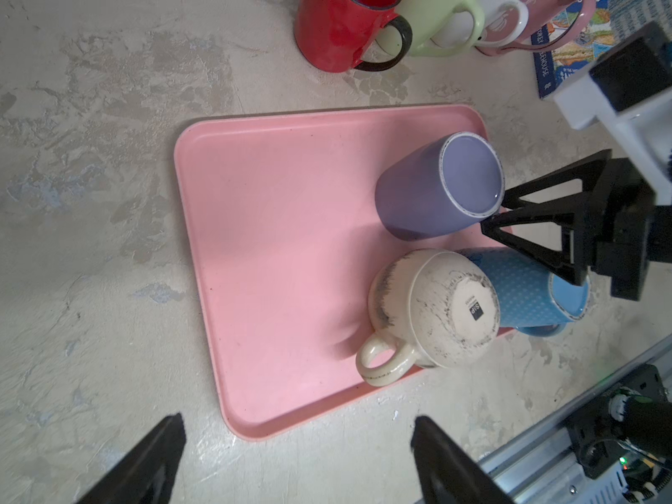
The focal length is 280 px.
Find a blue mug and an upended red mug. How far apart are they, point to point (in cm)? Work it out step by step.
Blue mug: at (542, 301), depth ~ 23.4 cm
Upended red mug: at (337, 27), depth ~ 26.5 cm
Difference across the image ~ 28.8 cm
Depth difference = 26.5 - 23.4 = 3.1 cm
Straight-line distance = sqrt(difference across the image**2 + depth difference**2) = sqrt(28.8**2 + 3.1**2) = 29.0 cm
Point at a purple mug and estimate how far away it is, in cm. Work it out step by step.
Location: (441, 190)
Edges: (421, 148), (457, 230)
Span in pixels = sqrt((457 - 421)**2 + (230 - 148)**2) = 90 px
True span ~ 7.9 cm
Distance from the camera = focal length * true span / span in pixels = 280 * 7.9 / 90 = 24.6 cm
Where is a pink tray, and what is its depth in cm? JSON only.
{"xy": [293, 244], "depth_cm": 28.1}
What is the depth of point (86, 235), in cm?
23.3
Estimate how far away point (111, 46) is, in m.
0.258
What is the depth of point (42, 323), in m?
0.217
